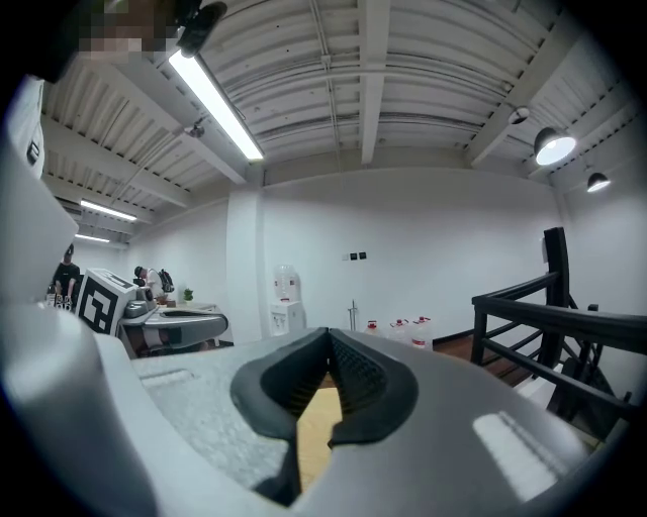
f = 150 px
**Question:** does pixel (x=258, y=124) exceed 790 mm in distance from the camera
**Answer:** yes

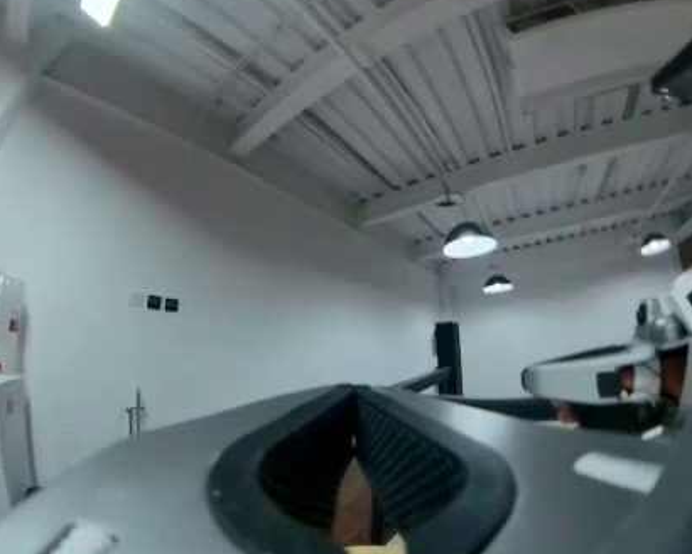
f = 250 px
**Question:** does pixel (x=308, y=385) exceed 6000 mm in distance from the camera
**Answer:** no

